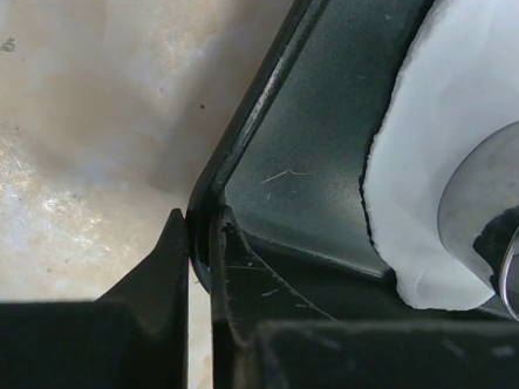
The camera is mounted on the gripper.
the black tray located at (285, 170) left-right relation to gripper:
Right
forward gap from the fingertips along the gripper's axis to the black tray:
2.2 centimeters
